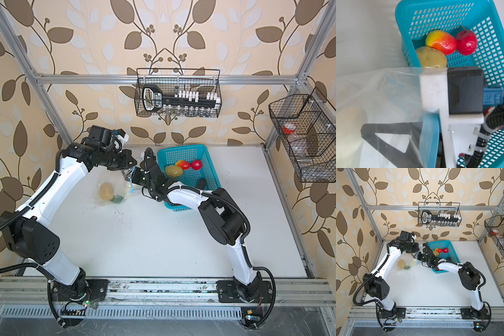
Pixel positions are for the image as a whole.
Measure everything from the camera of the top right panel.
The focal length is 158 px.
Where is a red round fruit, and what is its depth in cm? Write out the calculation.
Pixel: (466, 41)
Endpoints: (457, 43), (477, 41)
Size in pixels = sqrt((477 - 457)^2 + (43 - 41)^2) = 20 px
Real size ≈ 5.1 cm
Distance from the camera = focal length * real size / size in pixels = 158 * 5.1 / 20 = 40.3 cm
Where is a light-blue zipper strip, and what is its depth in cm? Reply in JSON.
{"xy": [429, 144], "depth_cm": 10.1}
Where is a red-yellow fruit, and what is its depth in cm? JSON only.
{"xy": [441, 41], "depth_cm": 36.9}
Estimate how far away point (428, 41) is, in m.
0.367
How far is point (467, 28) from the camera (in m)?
0.438
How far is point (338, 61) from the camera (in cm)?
30.5
